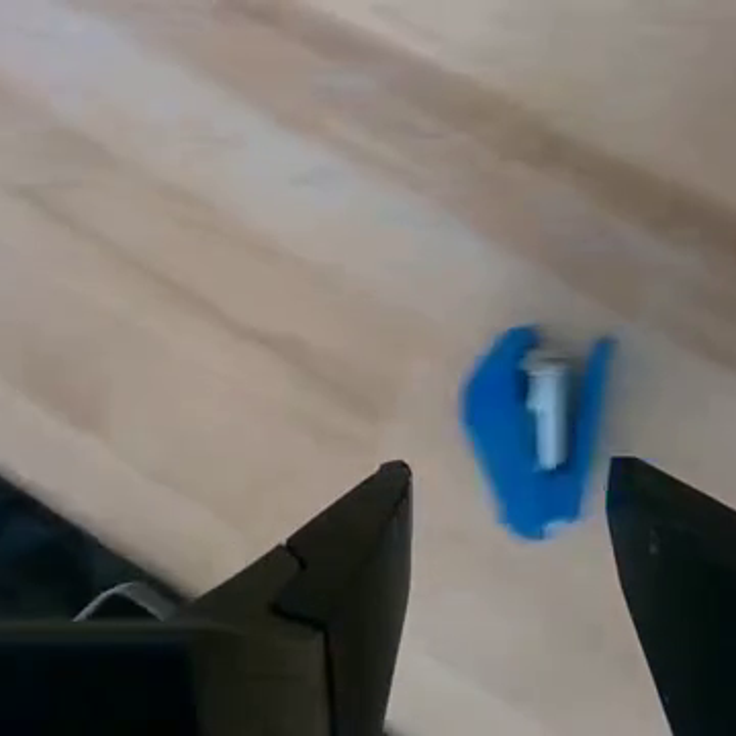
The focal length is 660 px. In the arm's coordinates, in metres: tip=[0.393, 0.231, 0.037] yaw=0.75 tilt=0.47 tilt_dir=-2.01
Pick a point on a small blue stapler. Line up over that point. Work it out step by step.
Small blue stapler: pixel (538, 426)
Going straight down, the gripper lands at: (540, 431)
Gap right in the image ≈ -0.001 m
Gap up in the image ≈ 0.001 m
Image right, in the arm's axes = (cos(yaw), sin(yaw)) = (cos(0.75), sin(0.75)) = (0.732, 0.682)
Image up, in the arm's axes = (-sin(yaw), cos(yaw)) = (-0.682, 0.732)
Move = gap right × image right + gap up × image up = -0.001 × (0.732, 0.682) + 0.001 × (-0.682, 0.732) = (-0.001, 0.000) m
Target = tip + move = (0.393, 0.231) + (-0.001, 0.000) = (0.392, 0.231) m
Length of the move = √((-0.001)² + 0.000²) = 0.001 m
Lined up already (within 0.02 m)? 0.001 < 0.02, so yes
